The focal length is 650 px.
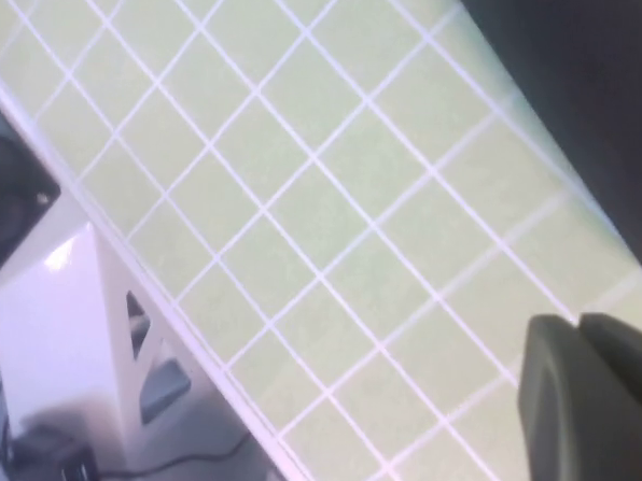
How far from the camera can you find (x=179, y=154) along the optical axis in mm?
375

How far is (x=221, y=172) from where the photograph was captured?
365mm

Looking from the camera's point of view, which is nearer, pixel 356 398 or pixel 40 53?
pixel 356 398

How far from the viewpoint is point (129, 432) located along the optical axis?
38.8 centimetres

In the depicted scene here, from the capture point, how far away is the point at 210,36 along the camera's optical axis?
0.360 meters

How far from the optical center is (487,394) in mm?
310

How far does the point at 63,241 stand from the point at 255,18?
17.2 cm

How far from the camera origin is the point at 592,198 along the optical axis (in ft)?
0.934

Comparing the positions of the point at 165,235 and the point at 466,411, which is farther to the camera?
the point at 165,235

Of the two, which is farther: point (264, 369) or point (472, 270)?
point (264, 369)

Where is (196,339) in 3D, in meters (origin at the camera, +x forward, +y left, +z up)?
(0.374, 0.071, -0.057)

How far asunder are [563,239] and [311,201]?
0.125 metres

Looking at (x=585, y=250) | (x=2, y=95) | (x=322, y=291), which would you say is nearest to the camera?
(x=585, y=250)

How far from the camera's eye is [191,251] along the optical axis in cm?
37.7

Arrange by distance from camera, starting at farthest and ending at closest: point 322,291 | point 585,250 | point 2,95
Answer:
point 2,95 > point 322,291 > point 585,250

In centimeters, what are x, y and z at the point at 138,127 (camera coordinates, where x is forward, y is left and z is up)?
(38.2, 10.6, 6.6)

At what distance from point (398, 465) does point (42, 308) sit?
23.0 centimetres

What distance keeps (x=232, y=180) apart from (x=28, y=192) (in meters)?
0.116

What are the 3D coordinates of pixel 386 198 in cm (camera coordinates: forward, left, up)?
(32.1, -3.2, 2.1)

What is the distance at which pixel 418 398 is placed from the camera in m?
0.330

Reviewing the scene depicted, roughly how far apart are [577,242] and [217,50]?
21.2cm

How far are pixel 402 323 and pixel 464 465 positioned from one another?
77 millimetres

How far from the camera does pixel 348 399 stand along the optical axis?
0.345 m
